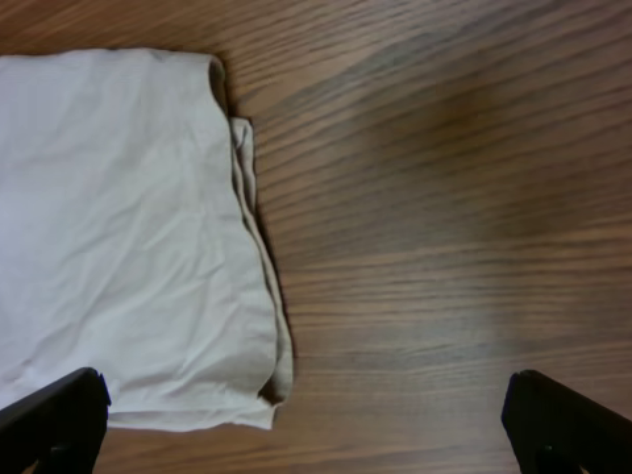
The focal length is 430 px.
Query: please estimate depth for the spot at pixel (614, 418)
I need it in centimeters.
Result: 7.0 centimeters
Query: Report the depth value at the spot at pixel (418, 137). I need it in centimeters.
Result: 24.4 centimeters
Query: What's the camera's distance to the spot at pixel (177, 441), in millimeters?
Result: 402 millimeters
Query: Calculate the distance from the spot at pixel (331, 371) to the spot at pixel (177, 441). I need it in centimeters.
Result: 18.8 centimeters
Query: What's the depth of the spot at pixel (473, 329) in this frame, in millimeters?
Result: 280 millimeters
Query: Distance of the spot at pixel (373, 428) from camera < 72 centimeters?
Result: Yes
